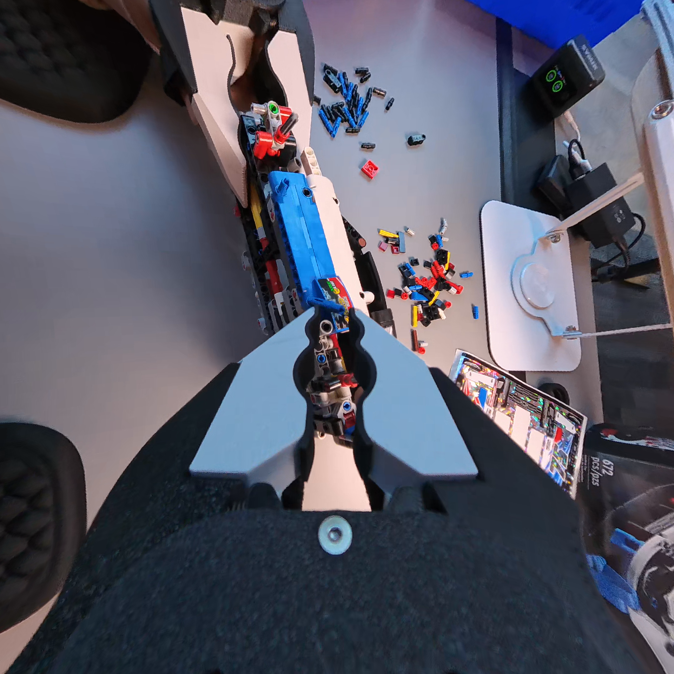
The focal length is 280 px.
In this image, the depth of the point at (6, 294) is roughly 20 cm.
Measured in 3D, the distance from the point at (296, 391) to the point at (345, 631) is 5 cm.
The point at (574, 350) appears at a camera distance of 40 cm.
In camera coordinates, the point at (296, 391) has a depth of 8 cm.
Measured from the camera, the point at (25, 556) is 18 cm away.
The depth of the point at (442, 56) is 39 cm.
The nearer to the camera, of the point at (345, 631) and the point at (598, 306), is the point at (345, 631).
